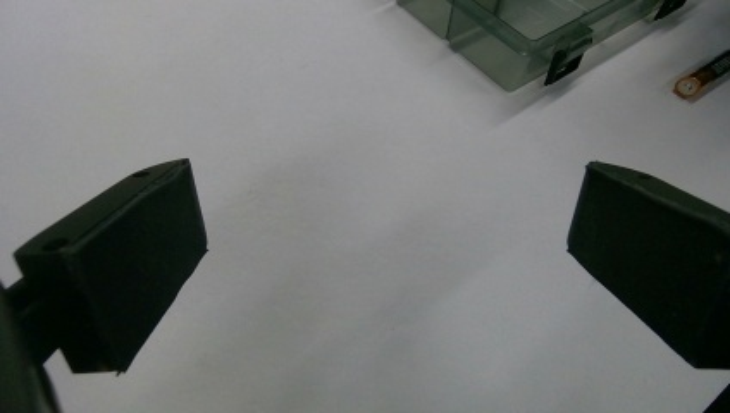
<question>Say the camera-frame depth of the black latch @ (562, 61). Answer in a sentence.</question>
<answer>It's roughly 9in from the lens.</answer>
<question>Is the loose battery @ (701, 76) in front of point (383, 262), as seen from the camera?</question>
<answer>nope</answer>
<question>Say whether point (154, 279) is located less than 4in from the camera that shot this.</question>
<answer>yep</answer>
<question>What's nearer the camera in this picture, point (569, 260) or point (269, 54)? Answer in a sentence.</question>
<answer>The nearer one is point (569, 260).</answer>
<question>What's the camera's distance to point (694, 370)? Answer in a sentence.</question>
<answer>It's roughly 7in from the lens.</answer>
